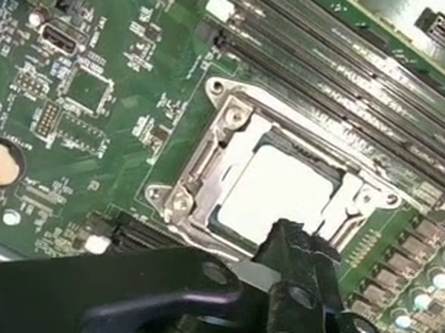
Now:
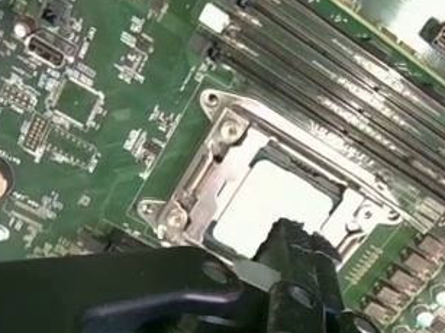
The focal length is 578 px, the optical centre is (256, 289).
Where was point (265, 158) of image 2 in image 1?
[268, 144]
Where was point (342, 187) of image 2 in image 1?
[342, 172]
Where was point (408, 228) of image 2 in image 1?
[405, 211]
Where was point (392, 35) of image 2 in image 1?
[389, 24]
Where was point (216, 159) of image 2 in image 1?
[221, 145]
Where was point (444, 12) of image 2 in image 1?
[439, 2]
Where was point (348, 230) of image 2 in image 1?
[348, 214]
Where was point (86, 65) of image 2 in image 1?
[96, 54]
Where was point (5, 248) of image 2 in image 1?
[16, 232]
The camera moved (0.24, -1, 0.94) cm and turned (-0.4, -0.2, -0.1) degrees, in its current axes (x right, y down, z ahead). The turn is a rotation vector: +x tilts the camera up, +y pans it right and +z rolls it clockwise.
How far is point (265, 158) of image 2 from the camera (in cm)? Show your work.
Match in image 1: (268, 144)
Lens distortion: small
Without the rotation = (268, 144) rotated by (0.4, 0.2, 0.1) degrees = (270, 140)
Parallax in y = 140 - 158 = -18 px
Pixels from centre = 140 - 289 = -149 px
Depth = (focal length * move down - pixels from centre * move ahead) / parallax = (578 * (-1) - (-149) * 0.94) / (-18) = (-578 - (-140.06)) / (-18) = -437.94 / (-18) = 24.3 cm
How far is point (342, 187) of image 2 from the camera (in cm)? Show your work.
Match in image 1: (342, 172)
Lens distortion: small
Without the rotation = (342, 172) rotated by (0.4, 0.2, 0.1) degrees = (344, 168)
Parallax in y = 168 - 187 = -19 px
Pixels from centre = 168 - 289 = -121 px
Depth = (focal length * move down - pixels from centre * move ahead) / parallax = (578 * (-1) - (-121) * 0.94) / (-19) = (-578 - (-113.74)) / (-19) = -464.26 / (-19) = 24.4 cm
